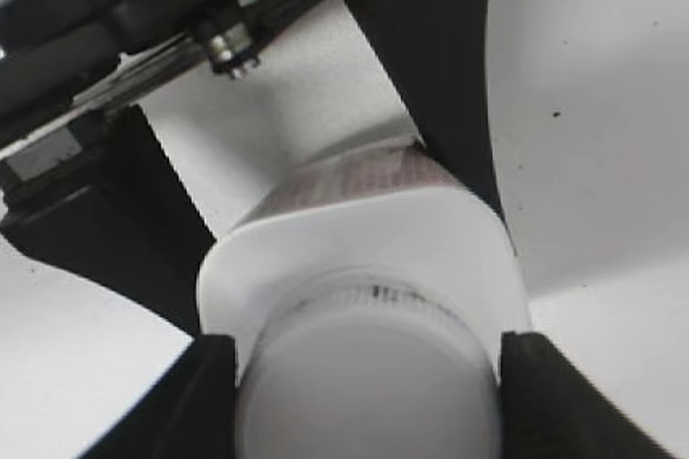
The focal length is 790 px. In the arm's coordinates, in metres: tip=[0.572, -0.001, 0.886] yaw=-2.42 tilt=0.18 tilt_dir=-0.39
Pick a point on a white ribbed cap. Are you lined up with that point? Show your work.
White ribbed cap: pixel (364, 429)
Where the gripper would land: (370, 395)
Error right in the picture ≈ 0.001 m
Error up in the picture ≈ 0.006 m (measured in the arm's xy plane; from this camera angle, the point appears below the landing spot)
Picture right, in the arm's axes = (cos(yaw), sin(yaw)) = (cos(-2.42), sin(-2.42)) = (-0.751, -0.661)
Picture up, in the arm's axes = (-sin(yaw), cos(yaw)) = (0.661, -0.751)
Move = error right * picture right + error up * picture up = 0.001 * (-0.751, -0.661) + 0.006 * (0.661, -0.751) = (0.003, -0.005) m
New position = tip + move = (0.572, -0.001) + (0.003, -0.005) = (0.575, -0.006) m
Distance to move = sqrt(0.003^2 + (-0.005)^2) = 0.006 m
Lined up (within 0.02 m)? 0.006 < 0.02, so yes
